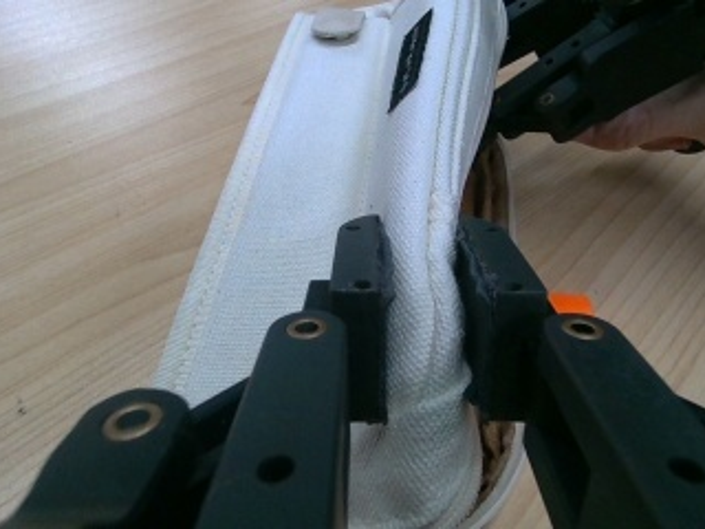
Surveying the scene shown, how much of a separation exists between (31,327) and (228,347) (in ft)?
0.222

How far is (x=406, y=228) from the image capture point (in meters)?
0.106

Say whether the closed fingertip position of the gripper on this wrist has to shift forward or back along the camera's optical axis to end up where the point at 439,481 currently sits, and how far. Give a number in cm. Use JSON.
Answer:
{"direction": "back", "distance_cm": 1.7}

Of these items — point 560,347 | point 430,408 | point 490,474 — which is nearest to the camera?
point 560,347

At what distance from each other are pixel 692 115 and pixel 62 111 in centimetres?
26.7

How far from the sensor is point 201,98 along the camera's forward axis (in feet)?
0.796

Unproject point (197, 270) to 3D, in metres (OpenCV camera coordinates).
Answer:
(-0.058, 0.002, 0.184)

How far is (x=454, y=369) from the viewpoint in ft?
0.306

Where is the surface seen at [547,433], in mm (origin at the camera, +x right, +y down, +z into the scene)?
(32, 27, 75)

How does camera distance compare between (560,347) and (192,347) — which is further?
(192,347)

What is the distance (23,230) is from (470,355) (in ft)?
0.593

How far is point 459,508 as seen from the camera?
10.0 cm

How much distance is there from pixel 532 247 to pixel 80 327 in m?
0.183

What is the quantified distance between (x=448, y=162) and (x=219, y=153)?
0.137 meters

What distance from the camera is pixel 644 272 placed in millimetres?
213

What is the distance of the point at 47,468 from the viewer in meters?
0.055

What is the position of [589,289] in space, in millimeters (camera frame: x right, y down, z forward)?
(105, 11, 204)

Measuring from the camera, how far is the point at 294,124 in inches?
8.57

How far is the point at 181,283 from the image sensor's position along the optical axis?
186 mm

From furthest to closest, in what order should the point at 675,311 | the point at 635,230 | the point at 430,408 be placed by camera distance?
the point at 635,230
the point at 675,311
the point at 430,408

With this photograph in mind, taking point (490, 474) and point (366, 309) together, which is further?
point (490, 474)

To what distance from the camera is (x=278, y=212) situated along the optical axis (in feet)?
0.639

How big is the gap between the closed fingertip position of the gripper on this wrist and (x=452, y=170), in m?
0.033

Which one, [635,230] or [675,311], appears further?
[635,230]

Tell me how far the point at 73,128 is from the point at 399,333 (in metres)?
0.198

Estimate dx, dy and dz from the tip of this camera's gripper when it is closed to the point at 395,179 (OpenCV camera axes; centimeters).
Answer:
(-0.7, -2.8, 0.5)

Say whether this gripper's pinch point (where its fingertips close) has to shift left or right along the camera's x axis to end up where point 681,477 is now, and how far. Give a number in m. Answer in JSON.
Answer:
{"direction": "right", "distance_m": 0.018}
